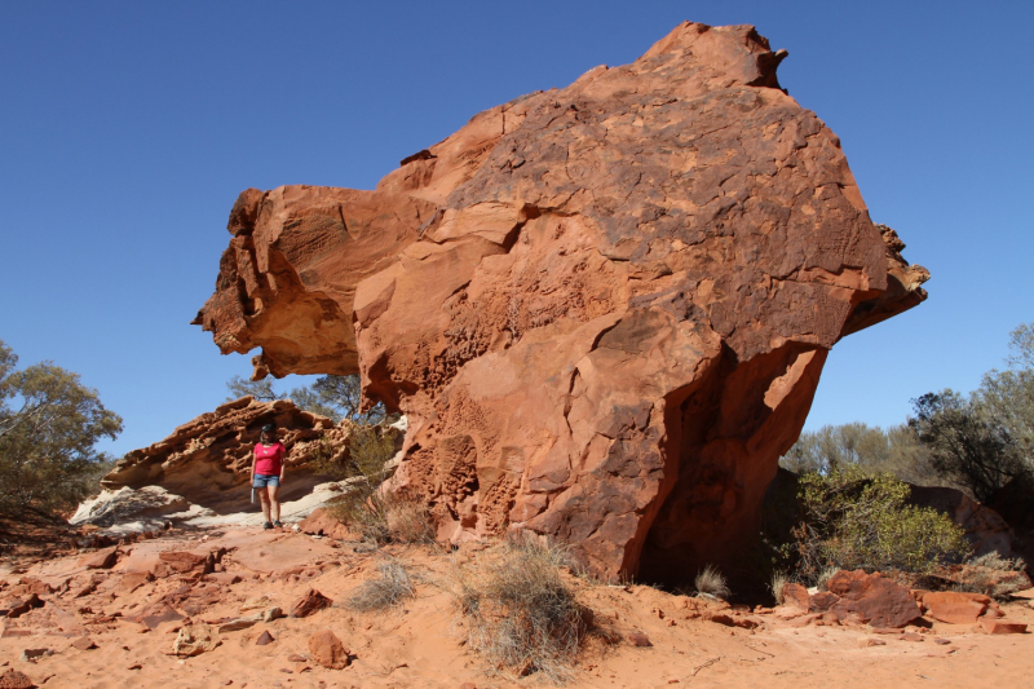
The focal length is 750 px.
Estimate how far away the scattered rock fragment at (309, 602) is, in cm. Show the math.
Endpoints: (294, 617), (321, 592)
Actual span ≈ 27.7 cm
Span in pixels = sqrt((321 - 294)^2 + (617 - 592)^2) = 37 px
Depth = focal length * actual span / span in pixels = 750 * 27.7 / 37 = 561.5 cm
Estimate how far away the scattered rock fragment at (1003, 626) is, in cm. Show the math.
Endpoints: (979, 623), (1027, 626)
Actual span ≈ 40.1 cm
Span in pixels = sqrt((1027 - 979)^2 + (626 - 623)^2) = 48 px
Depth = focal length * actual span / span in pixels = 750 * 40.1 / 48 = 626.6 cm
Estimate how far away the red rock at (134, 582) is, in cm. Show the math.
Endpoints: (121, 590), (151, 573)
Actual span ≈ 30.2 cm
Span in pixels = sqrt((151 - 121)^2 + (590 - 573)^2) = 34 px
Depth = focal length * actual span / span in pixels = 750 * 30.2 / 34 = 666.2 cm
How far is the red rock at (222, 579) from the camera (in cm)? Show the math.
Endpoints: (203, 578), (241, 578)
Actual span ≈ 33.9 cm
Span in pixels = 241 - 203 = 38 px
Depth = focal length * actual span / span in pixels = 750 * 33.9 / 38 = 669.1 cm
